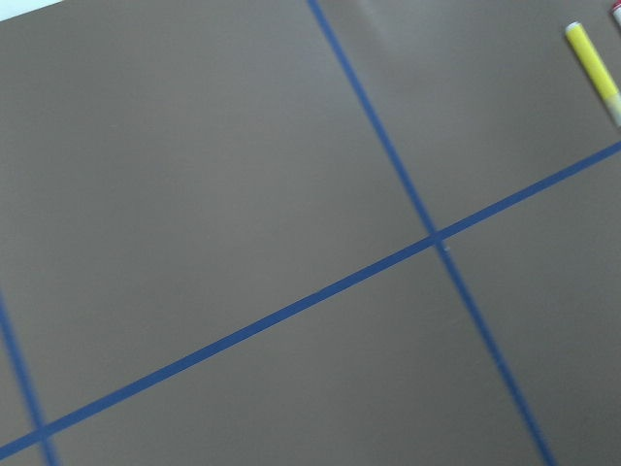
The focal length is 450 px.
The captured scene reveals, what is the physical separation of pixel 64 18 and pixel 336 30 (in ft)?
0.904

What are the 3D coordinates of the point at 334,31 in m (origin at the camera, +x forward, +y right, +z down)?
(0.491, 0.026, -0.222)

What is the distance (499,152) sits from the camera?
498mm

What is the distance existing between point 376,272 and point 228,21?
0.303m

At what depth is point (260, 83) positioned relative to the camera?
1.525ft

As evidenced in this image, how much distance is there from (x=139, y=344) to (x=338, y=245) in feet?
0.672

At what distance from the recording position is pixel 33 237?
40.1cm

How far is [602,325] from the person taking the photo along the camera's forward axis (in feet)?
1.580

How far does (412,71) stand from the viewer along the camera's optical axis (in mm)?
499

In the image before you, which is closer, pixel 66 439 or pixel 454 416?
pixel 66 439

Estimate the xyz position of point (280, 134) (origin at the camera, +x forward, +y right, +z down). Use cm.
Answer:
(45.9, -3.0, -10.2)

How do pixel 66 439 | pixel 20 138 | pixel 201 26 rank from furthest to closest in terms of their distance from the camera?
pixel 201 26 > pixel 20 138 > pixel 66 439

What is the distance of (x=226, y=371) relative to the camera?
40.8cm

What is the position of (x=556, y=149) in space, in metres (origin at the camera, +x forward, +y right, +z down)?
(0.511, 0.279, -0.097)

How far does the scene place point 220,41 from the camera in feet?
1.530

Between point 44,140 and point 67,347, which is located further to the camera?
point 44,140

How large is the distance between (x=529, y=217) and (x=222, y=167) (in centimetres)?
33.1

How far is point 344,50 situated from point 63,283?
364 millimetres

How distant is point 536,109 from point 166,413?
0.504m

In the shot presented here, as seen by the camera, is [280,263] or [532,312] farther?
[532,312]

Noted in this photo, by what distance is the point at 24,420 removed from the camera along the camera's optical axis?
1.225 ft

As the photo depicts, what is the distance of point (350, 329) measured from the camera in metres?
0.434

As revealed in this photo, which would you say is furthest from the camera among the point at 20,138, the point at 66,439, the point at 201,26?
the point at 201,26
